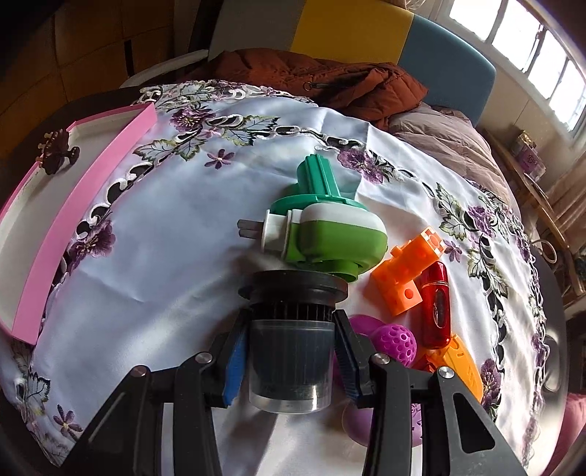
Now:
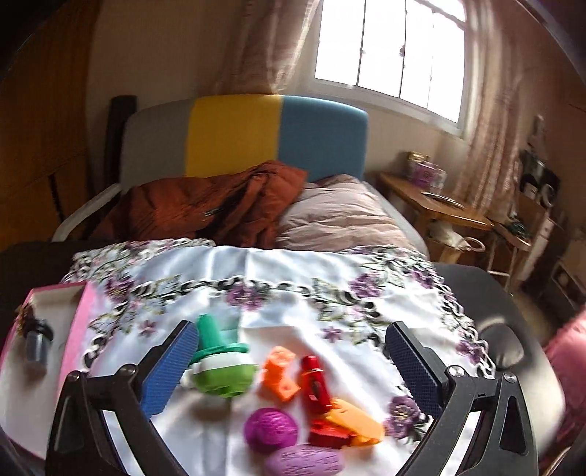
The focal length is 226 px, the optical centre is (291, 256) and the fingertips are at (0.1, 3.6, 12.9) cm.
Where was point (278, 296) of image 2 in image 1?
[402, 180]
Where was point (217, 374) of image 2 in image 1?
[334, 232]
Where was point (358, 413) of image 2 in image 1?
[469, 362]
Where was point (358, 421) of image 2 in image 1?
[469, 373]
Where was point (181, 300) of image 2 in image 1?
[278, 139]
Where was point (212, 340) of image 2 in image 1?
[324, 186]
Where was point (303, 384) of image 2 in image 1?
[426, 298]
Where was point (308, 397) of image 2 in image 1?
[431, 318]
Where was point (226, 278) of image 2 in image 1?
[339, 137]
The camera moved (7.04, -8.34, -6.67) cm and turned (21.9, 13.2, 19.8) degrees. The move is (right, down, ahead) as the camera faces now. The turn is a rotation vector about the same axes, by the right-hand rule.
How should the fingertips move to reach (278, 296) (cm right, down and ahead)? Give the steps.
Same point in image 1: (402, 180)
Lens distortion: too large to triangulate
Depth ~ 34.2 cm
Right of the camera ~ -2.0 cm
Down from the camera ~ 6.3 cm
From the fingertips = (right, down, depth) - fingertips = (-2.0, 6.3, 34.2) - (0.1, 3.6, 12.9) = (-2.1, 2.7, 21.3) cm
Would the fingertips close on that exact spot? no
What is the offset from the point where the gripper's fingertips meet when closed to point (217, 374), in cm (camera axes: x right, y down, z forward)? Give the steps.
Same point in image 1: (334, 232)
Lens distortion: too large to triangulate
Depth ~ 18.6 cm
Right of the camera ~ -7.2 cm
Down from the camera ~ 11.3 cm
From the fingertips = (right, down, depth) - fingertips = (-7.2, 11.3, 18.6) - (0.1, 3.6, 12.9) = (-7.3, 7.7, 5.7) cm
Would the fingertips close on that exact spot? no
